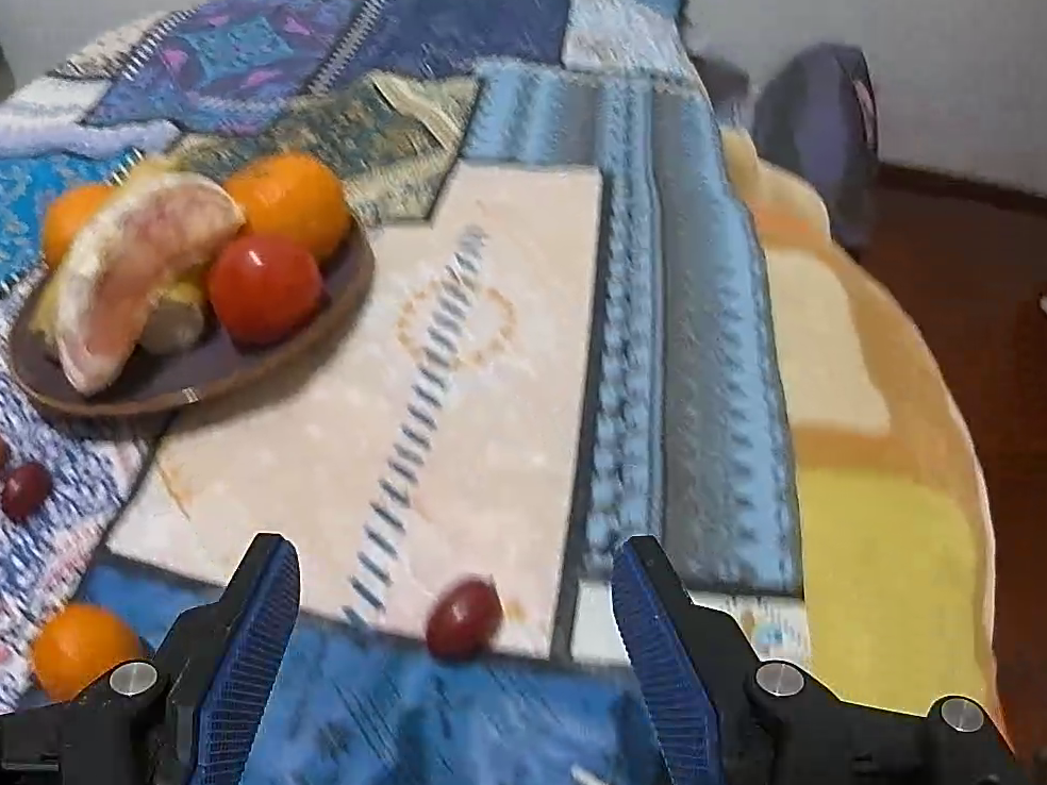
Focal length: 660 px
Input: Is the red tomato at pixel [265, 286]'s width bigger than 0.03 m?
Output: Yep
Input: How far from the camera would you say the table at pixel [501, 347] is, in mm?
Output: 282 mm
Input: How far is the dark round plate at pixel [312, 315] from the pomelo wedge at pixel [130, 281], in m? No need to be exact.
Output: 0.08 m
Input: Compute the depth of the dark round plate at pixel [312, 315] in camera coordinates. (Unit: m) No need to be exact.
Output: 0.28 m
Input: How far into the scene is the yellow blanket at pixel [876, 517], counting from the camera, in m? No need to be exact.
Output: 0.22 m
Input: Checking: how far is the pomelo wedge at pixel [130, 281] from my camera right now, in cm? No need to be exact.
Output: 25 cm
